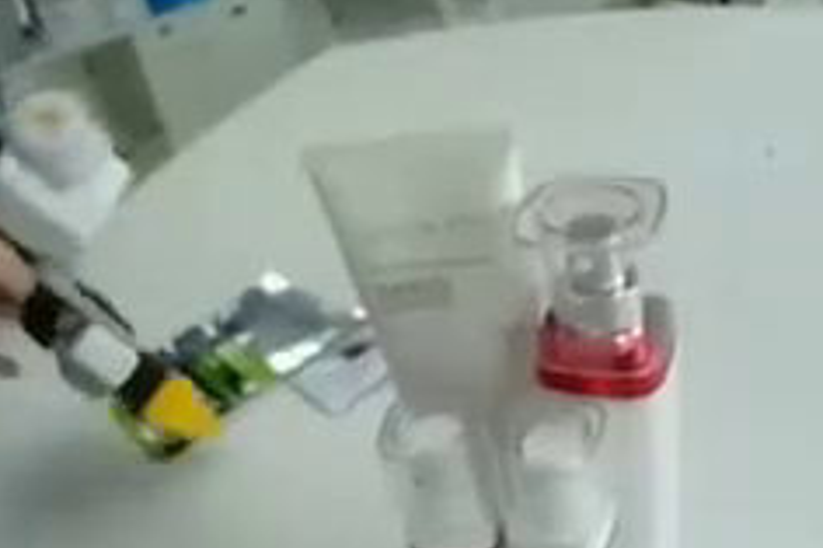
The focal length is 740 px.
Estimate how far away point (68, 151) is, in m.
0.326
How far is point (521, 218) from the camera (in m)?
0.194
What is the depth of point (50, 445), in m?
0.458
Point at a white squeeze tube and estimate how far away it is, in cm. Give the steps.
Pixel: (420, 204)
Edge pixels: (358, 291), (527, 268)
Size in pixels = sqrt((527 - 358)^2 + (291 - 268)^2) = 171 px
Real size: about 5.1 cm
Depth = focal length * real size / size in pixels = 740 * 5.1 / 171 = 22.1 cm
